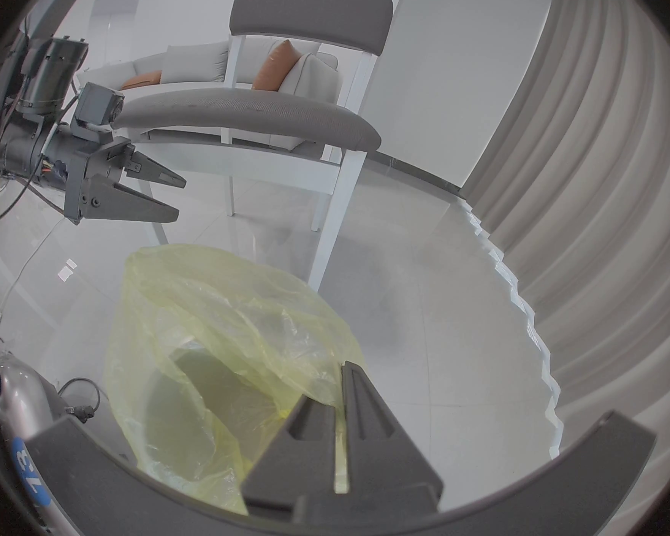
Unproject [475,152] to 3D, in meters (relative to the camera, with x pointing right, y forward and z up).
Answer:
(1.267, 1.370, 1.033)

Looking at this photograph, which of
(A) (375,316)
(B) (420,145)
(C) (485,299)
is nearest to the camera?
(A) (375,316)

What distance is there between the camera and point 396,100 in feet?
4.046

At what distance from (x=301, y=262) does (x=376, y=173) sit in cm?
111.8

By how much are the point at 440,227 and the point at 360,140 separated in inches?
43.19

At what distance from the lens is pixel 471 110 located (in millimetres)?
1131

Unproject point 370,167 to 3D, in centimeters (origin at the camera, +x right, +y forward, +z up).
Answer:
(28.5, 147.1, 81.5)

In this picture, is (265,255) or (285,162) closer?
(285,162)

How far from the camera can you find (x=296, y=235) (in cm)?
71.3

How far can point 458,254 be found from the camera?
95.4 centimetres

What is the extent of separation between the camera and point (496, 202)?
1.166 meters

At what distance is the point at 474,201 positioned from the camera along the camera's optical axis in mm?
1453

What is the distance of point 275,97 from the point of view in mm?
171

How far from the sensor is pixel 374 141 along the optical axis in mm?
199

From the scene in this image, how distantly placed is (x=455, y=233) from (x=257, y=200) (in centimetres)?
115.0

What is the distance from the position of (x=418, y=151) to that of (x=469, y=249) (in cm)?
101.9

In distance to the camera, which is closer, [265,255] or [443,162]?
[265,255]

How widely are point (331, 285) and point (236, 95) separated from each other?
1.707ft

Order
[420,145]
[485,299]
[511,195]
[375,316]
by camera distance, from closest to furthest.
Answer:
[375,316] → [485,299] → [511,195] → [420,145]

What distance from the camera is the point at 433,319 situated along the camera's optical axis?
2.032 ft

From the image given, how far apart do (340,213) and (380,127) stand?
1623mm

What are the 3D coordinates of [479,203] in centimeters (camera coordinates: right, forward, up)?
(119.4, 135.4, 52.4)

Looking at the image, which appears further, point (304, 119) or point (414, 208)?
point (414, 208)
